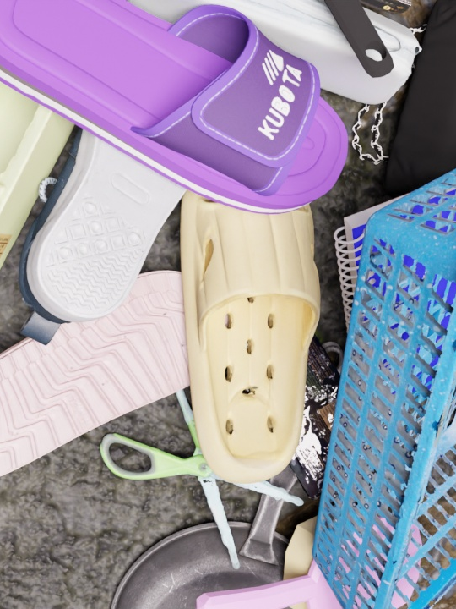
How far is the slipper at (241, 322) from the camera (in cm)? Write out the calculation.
Edges: (242, 210), (263, 479)
Physical size parallel to the image plane ≈ 20.0 cm
Apparent size = sqrt((263 - 242)^2 + (479 - 210)^2) = 270 px
Focal length ≈ 770 px
Distance = focal length * physical size / apparent size = 770 * 20.0 / 270 = 57.0 cm
